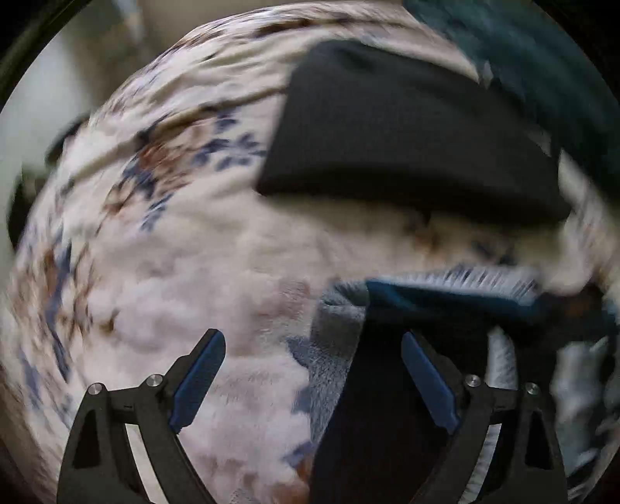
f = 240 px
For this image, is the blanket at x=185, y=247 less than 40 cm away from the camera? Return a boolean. true
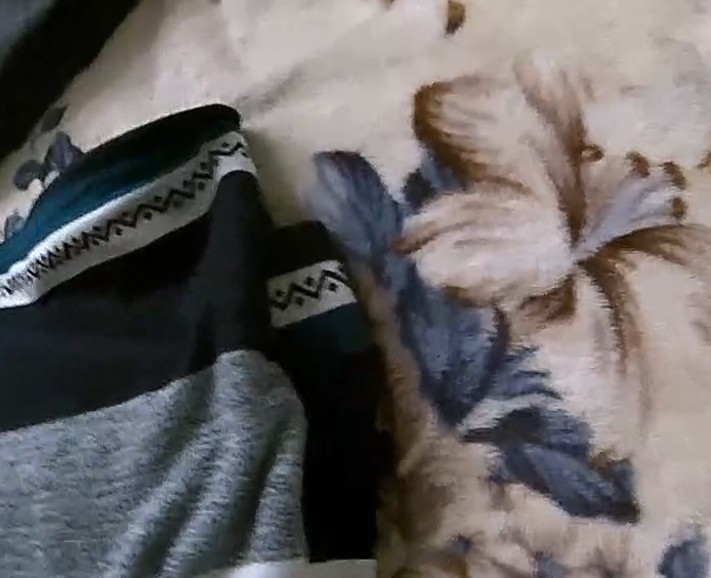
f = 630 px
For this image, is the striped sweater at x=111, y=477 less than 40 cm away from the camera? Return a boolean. true
